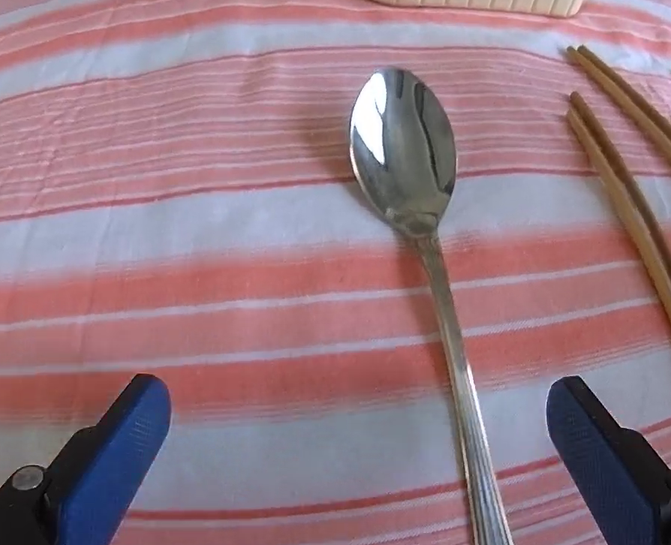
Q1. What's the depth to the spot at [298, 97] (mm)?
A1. It's roughly 187mm from the lens.

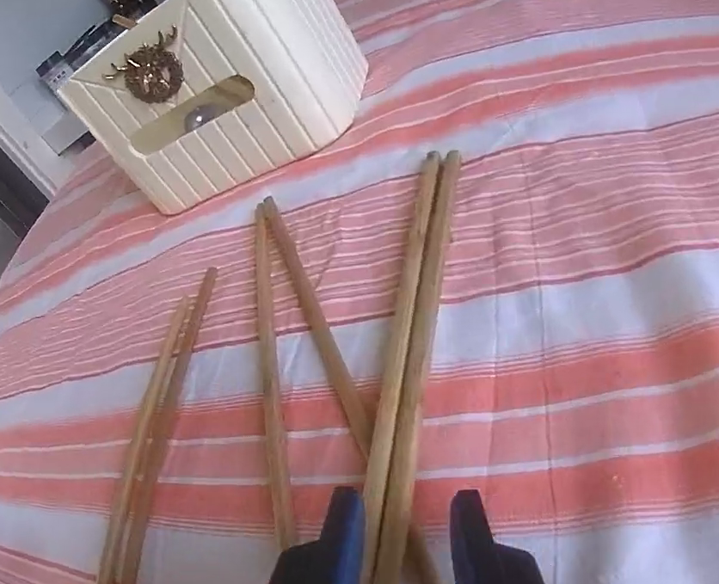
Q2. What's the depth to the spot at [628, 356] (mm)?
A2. It's roughly 135mm from the lens.

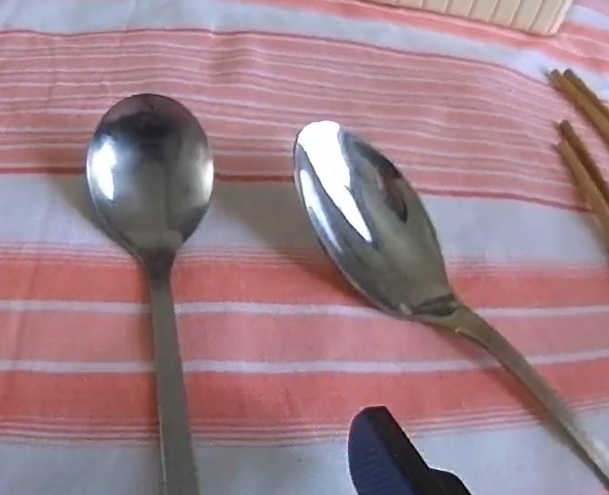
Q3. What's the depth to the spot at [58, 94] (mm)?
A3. It's roughly 178mm from the lens.

